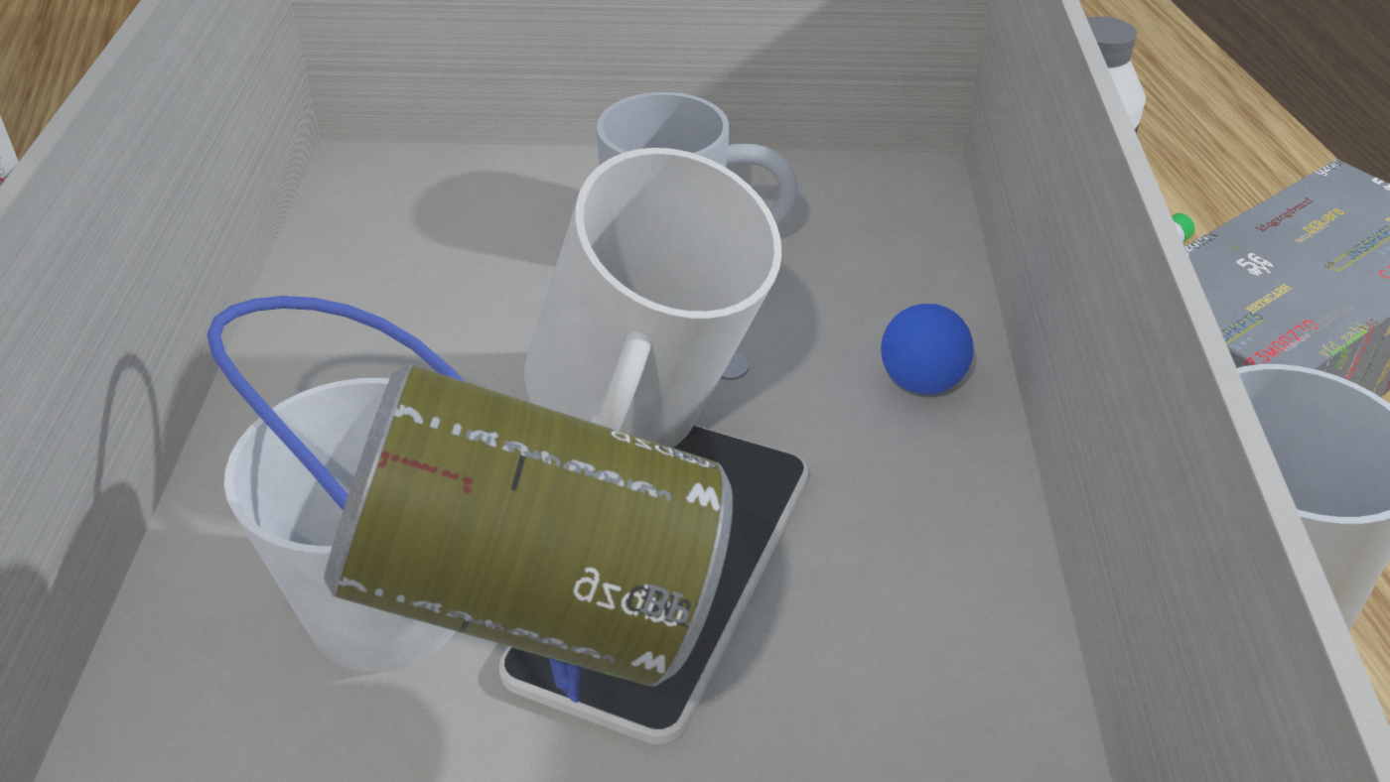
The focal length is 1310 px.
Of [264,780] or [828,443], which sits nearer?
[264,780]

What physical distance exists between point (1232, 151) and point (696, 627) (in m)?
0.561

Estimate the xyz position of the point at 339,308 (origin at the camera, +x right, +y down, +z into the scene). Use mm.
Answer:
(-141, -33, 521)

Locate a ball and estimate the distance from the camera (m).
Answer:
(926, 348), 0.596 m

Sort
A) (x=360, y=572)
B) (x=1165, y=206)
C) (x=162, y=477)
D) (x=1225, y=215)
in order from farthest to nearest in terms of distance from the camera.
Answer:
(x=1225, y=215) → (x=162, y=477) → (x=1165, y=206) → (x=360, y=572)

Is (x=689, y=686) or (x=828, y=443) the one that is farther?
(x=828, y=443)

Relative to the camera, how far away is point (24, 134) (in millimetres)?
800

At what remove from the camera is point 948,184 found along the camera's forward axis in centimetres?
76.0

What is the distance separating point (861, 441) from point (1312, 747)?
0.301 meters

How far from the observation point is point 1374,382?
1.993 feet

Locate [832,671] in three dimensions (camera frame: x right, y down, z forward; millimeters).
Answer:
(53, 108, 506)

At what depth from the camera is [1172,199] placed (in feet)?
2.474

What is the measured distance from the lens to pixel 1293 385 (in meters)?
0.522

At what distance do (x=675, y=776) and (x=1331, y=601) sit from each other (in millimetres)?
238

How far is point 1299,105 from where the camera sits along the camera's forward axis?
103.41 inches

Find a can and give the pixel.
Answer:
(531, 529)

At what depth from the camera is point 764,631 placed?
52.0 cm

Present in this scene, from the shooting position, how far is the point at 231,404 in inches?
24.29

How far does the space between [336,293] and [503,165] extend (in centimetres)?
14.3
